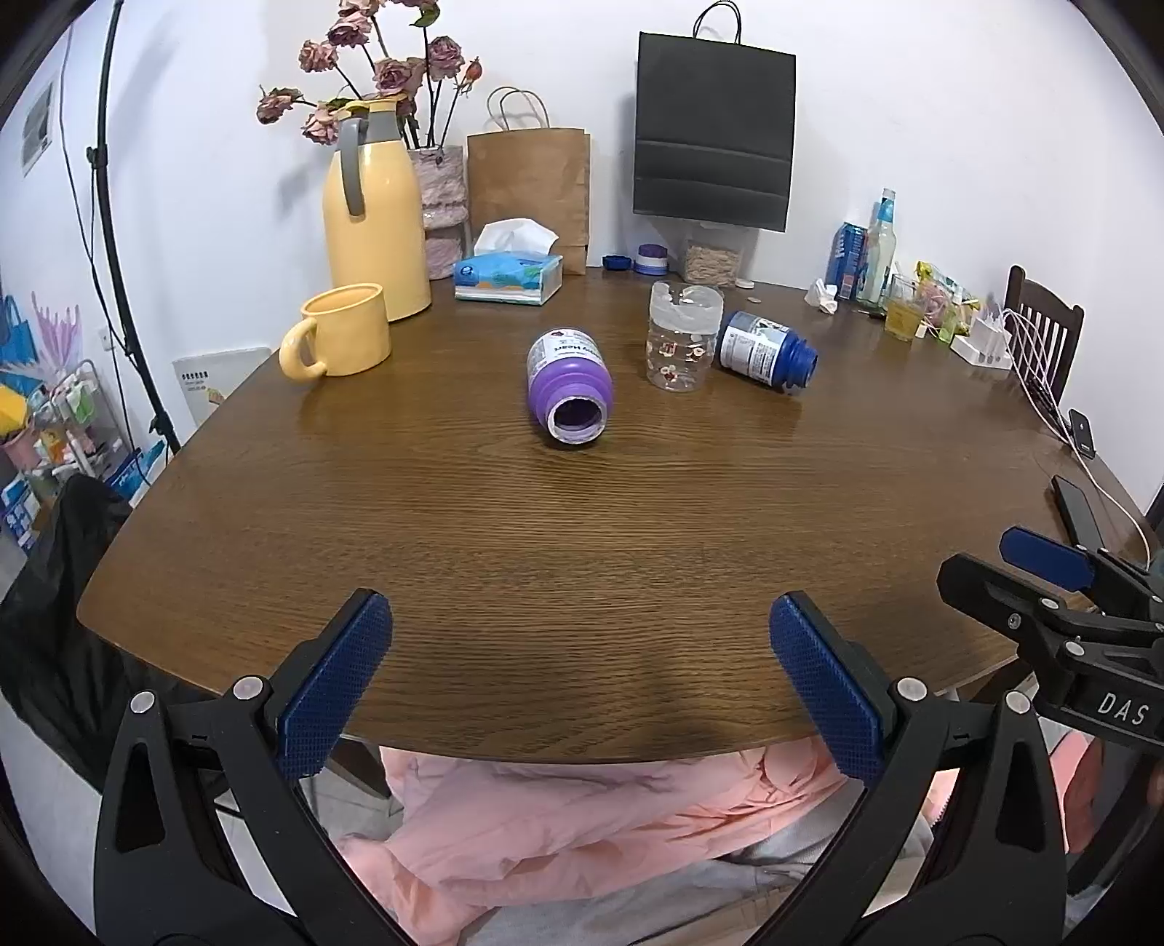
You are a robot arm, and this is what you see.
Question: The tall yellow thermos jug near [373, 225]: which way does the blue bottle near [754, 346] have to move to get there, right or left?
a) right b) left
Answer: b) left

Question: For reaching the tall yellow thermos jug near [373, 225], does the purple bottle near [572, 392] go up or down in the picture?
a) down b) up
Answer: b) up

Question: which direction does the tall yellow thermos jug near [373, 225] need to be dragged to reach the purple bottle near [572, 392], right or left?
a) right b) left
Answer: a) right

Question: Taking the tissue box near [495, 277] as reference, does the blue bottle near [754, 346] lie to the right or left of it in the picture?
a) left b) right
Answer: b) right

